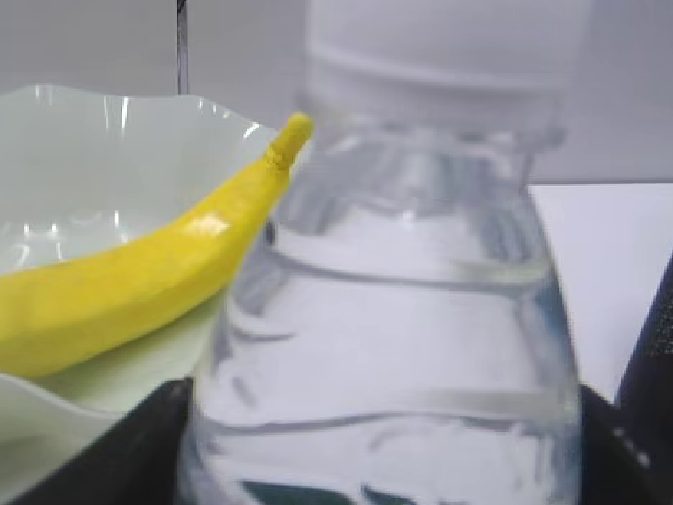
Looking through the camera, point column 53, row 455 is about 0.233 meters away.
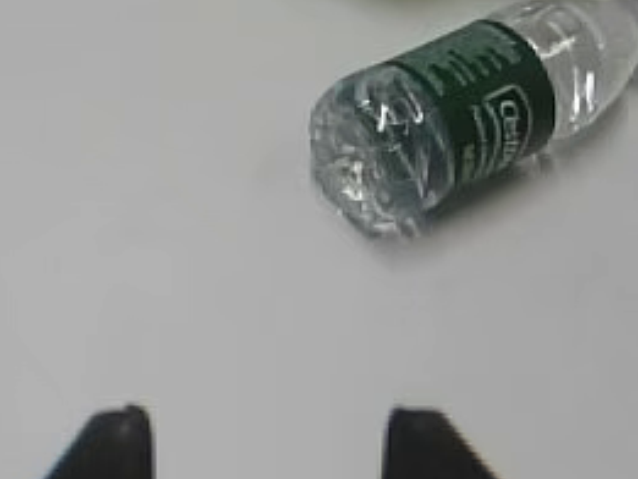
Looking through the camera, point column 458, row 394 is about 0.431 meters away.
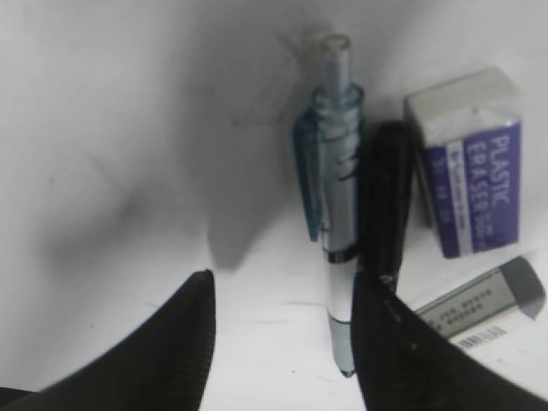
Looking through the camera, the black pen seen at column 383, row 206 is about 0.101 meters away.
